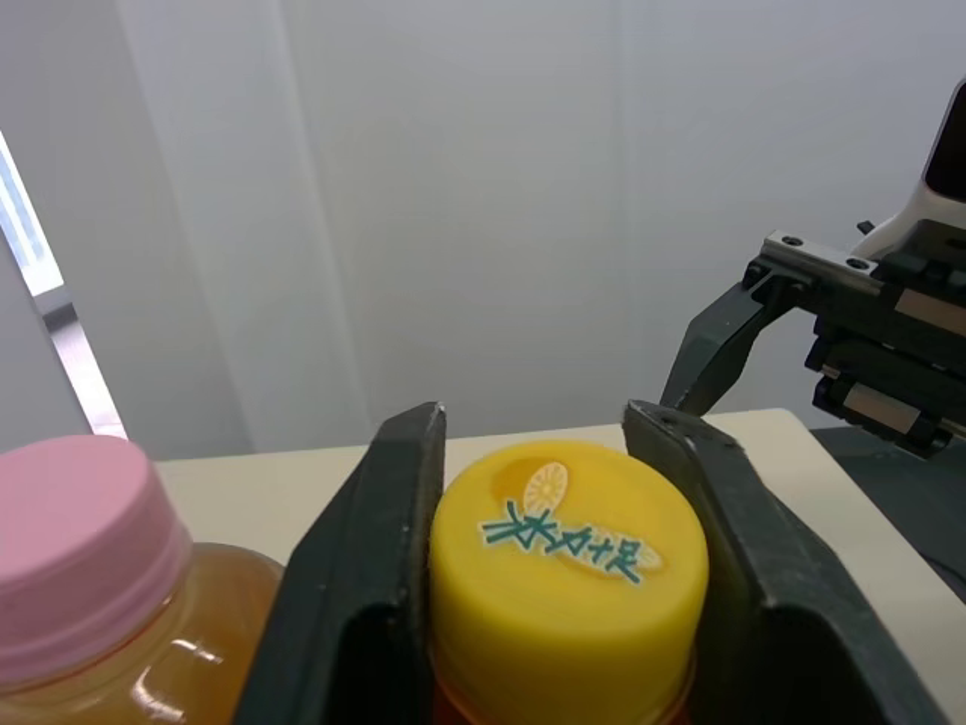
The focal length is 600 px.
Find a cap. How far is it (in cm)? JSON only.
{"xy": [568, 552], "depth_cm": 6.4}
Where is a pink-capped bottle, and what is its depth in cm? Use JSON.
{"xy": [132, 623], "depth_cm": 8.6}
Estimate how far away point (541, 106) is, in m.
0.791
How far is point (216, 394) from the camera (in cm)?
81.1
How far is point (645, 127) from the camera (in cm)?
81.3
